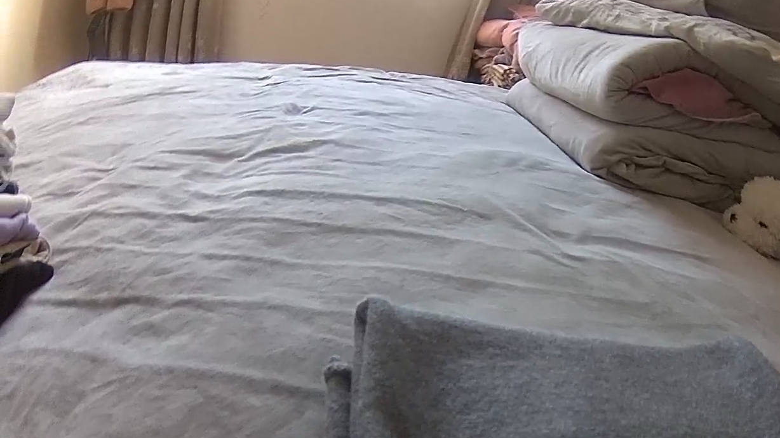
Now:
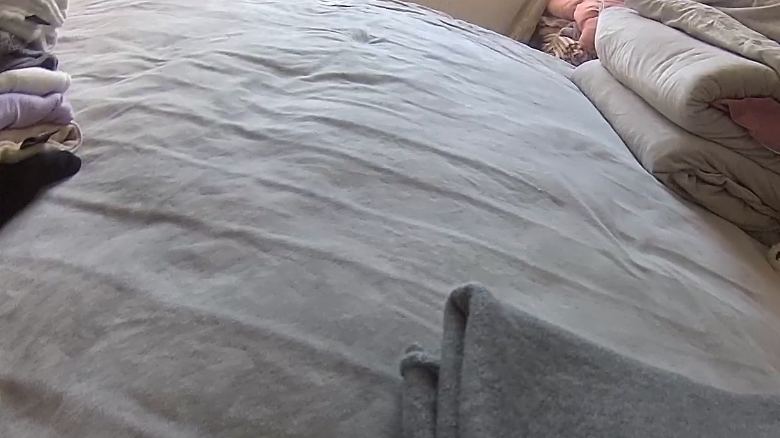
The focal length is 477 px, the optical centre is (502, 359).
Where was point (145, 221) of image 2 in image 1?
[112, 306]
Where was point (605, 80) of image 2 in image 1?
[534, 95]
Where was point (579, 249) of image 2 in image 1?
[507, 253]
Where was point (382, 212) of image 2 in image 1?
[311, 260]
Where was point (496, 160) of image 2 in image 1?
[422, 193]
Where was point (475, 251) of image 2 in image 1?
[399, 275]
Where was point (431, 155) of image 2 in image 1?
[358, 202]
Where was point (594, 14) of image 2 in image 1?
[517, 35]
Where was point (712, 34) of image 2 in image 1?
[621, 24]
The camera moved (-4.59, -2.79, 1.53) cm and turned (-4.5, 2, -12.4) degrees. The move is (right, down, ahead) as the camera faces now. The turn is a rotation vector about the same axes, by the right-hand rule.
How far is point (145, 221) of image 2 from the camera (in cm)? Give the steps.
Same point in image 1: (112, 306)
Lens distortion: too large to triangulate
Estimated depth ~ 17.8 cm
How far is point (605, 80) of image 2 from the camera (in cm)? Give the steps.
Same point in image 1: (534, 95)
Lens distortion: too large to triangulate
Estimated depth ~ 83.1 cm
